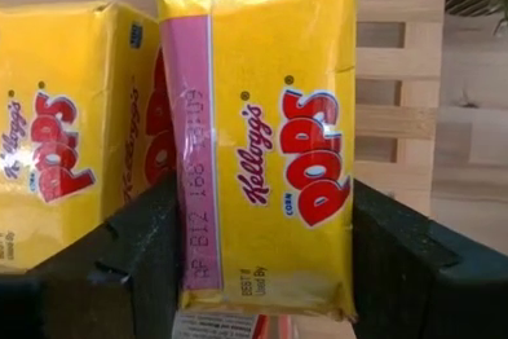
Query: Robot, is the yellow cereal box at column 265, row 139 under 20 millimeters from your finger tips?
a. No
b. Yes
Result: a. No
